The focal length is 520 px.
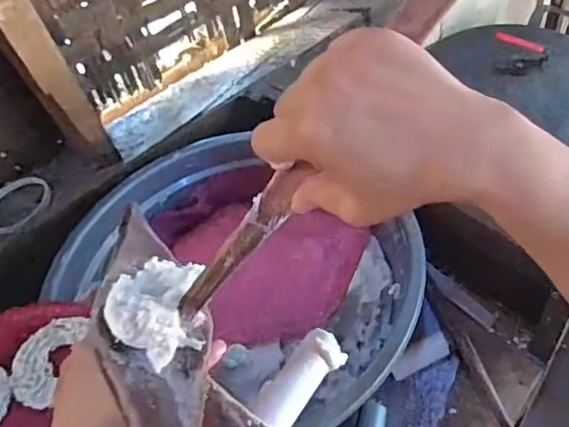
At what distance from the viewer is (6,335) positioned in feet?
2.012

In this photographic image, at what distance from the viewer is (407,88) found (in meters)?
0.218

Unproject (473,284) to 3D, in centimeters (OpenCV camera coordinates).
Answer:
(27.9, 10.4, 74.4)

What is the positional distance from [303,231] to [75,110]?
0.347 metres

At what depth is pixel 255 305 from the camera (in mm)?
698

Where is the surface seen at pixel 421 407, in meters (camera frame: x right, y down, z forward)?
(0.176, 0.238, 0.663)

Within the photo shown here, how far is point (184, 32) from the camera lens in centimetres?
94.5

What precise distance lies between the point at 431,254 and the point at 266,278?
246 millimetres

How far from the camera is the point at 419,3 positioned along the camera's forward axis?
0.788ft

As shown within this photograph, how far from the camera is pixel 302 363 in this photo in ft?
1.508

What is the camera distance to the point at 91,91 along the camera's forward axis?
2.955 feet

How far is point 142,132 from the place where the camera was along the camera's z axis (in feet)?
3.024

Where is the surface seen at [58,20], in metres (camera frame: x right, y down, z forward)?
(-0.309, -0.280, 0.803)

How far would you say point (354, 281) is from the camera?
0.686 meters

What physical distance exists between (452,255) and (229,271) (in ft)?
1.694

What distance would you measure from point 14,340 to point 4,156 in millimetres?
355

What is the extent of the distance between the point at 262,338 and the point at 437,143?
1.622 feet
